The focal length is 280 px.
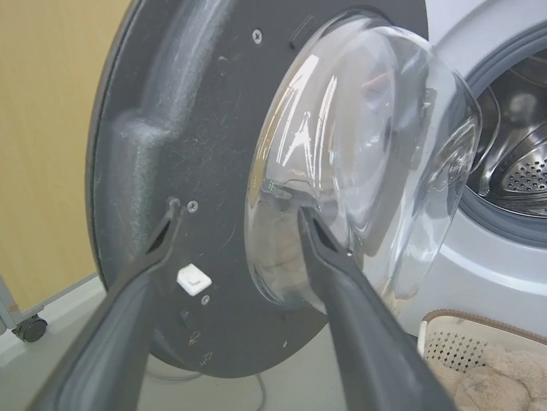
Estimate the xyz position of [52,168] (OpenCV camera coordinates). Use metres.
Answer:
(-0.510, -0.086, 0.592)

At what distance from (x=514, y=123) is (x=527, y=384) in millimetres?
600

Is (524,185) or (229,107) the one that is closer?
(229,107)

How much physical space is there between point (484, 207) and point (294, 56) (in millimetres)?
479

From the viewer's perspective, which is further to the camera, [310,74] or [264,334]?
[264,334]

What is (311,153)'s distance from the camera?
0.632 ft

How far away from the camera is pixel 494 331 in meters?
0.549

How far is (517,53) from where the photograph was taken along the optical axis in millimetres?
396

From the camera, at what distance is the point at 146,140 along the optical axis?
0.141 m

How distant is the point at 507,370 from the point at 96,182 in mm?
672

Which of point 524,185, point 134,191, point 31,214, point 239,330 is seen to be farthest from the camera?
point 524,185

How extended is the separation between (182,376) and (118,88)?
25.55 inches

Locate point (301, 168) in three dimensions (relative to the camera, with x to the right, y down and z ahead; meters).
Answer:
(0.019, -0.025, 0.193)

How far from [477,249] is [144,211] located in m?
0.594

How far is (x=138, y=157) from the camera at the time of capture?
0.463 ft

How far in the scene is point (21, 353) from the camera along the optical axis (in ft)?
2.017

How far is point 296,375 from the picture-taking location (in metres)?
0.617

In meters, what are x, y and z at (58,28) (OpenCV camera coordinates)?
(-0.458, -0.381, 0.531)

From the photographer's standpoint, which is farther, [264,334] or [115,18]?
[115,18]

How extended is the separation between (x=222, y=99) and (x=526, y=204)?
938 mm

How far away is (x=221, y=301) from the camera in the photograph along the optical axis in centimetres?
22.3

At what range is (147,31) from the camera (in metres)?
0.141

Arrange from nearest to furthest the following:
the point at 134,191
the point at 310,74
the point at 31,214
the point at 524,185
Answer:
the point at 134,191
the point at 310,74
the point at 31,214
the point at 524,185
